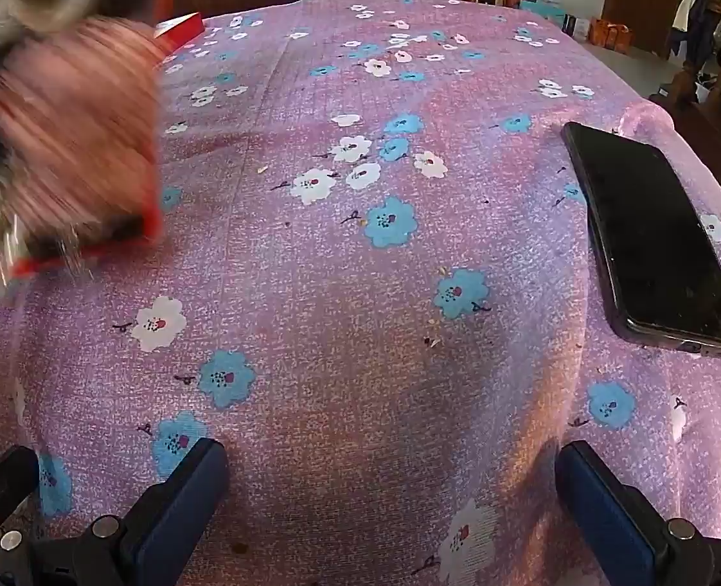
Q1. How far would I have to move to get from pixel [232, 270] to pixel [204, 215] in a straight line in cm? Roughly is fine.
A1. 5 centimetres

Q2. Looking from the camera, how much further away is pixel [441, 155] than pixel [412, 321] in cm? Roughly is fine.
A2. 6 centimetres

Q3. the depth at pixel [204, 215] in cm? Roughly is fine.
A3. 18 centimetres

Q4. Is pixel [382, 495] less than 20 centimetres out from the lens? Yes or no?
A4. Yes

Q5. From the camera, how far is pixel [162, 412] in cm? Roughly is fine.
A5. 12 centimetres

